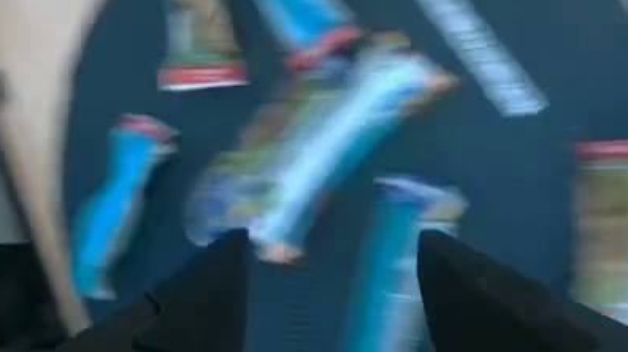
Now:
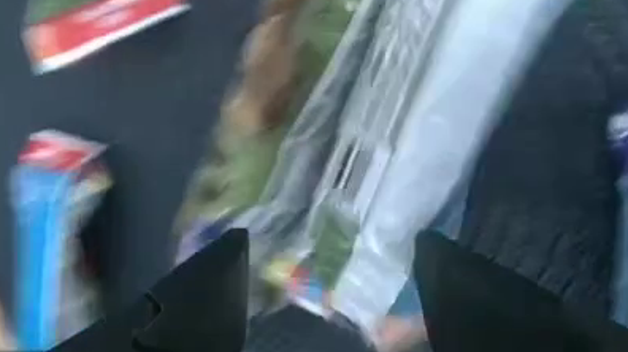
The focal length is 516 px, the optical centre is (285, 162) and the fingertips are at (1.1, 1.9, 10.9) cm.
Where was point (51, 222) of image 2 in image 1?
[142, 159]
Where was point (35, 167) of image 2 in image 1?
[137, 131]
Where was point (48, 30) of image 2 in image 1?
[173, 72]
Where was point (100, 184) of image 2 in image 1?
[171, 149]
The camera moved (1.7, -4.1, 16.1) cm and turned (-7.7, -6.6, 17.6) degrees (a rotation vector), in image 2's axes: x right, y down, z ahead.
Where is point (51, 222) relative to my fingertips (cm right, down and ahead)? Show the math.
Same point in image 1: (142, 159)
Lens distortion: small
Corrected for the turn = (142, 159) rotated by (7.7, 6.6, -17.6) degrees = (198, 125)
Disparity in x = 198 - 51 = 147 px
Pixels from centre = 198 - 285 = -87 px
Depth = (focal length * move right - pixels from centre * move ahead) / disparity = (516 * 1.7 - (-87) * 16.1) / 147 = (877.2 - (-1400.7)) / 147 = 2277.9 / 147 = 15.5 cm
Right of the camera = (x - centre x) * depth / focal length = (51 - 285) * 15.5 / 516 = -7.0 cm
Down from the camera = (y - centre y) * depth / focal length = (222 - 162) * 15.5 / 516 = 1.8 cm
From the fingertips = (right, down, depth) - fingertips = (-7.0, 1.8, 15.5) - (1.1, 1.9, 10.9) = (-8.1, -0.1, 4.6) cm
Would the fingertips close on that exact spot? no
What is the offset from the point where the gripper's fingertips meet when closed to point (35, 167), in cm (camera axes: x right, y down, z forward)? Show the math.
Same point in image 1: (137, 131)
Lens distortion: small
Corrected for the turn = (137, 131) rotated by (7.7, 6.6, -17.6) degrees = (185, 100)
Disparity in x = 185 - 35 = 150 px
Pixels from centre = 185 - 285 = -100 px
Depth = (focal length * move right - pixels from centre * move ahead) / disparity = (516 * 1.7 - (-100) * 16.1) / 150 = (877.2 - (-1610)) / 150 = 2487.2 / 150 = 16.6 cm
Right of the camera = (x - centre x) * depth / focal length = (35 - 285) * 16.6 / 516 = -8.0 cm
Down from the camera = (y - centre y) * depth / focal length = (167 - 162) * 16.6 / 516 = 0.2 cm
From the fingertips = (right, down, depth) - fingertips = (-8.0, 0.2, 16.6) - (1.1, 1.9, 10.9) = (-9.1, -1.7, 5.7) cm
Would the fingertips close on that exact spot? no
